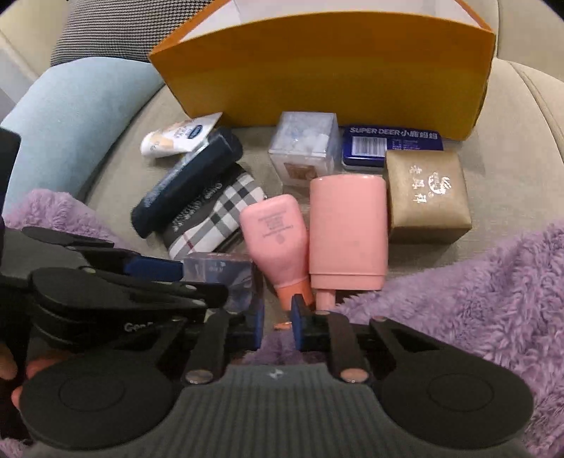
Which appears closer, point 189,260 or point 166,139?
point 189,260

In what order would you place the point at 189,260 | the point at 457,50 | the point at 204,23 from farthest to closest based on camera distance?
the point at 204,23, the point at 189,260, the point at 457,50

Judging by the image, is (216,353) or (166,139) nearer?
(216,353)

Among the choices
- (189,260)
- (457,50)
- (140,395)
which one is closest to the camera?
(140,395)

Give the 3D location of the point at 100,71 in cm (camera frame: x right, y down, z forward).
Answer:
(-30.6, -28.9, 31.7)

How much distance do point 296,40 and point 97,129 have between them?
32.4 centimetres

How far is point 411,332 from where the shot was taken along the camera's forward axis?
0.248ft

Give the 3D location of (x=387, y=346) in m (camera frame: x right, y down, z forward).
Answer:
(0.032, 0.032, 0.069)

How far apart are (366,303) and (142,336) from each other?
117 mm

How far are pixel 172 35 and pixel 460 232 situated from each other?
319mm

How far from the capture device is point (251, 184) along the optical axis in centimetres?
22.0

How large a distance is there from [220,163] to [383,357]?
0.613 feet

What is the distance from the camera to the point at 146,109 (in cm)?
36.4

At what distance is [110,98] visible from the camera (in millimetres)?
316

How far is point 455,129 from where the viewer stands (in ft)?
0.586

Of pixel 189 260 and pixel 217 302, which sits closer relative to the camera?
pixel 217 302

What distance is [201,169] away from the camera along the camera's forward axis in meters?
0.211

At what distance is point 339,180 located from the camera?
0.524 feet

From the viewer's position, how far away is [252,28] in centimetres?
14.5

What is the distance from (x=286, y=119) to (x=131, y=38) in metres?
0.397

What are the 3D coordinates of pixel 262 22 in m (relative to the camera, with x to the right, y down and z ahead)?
(-0.010, -0.148, 0.139)

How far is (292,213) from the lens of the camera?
0.589 ft

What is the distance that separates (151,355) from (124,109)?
422 mm
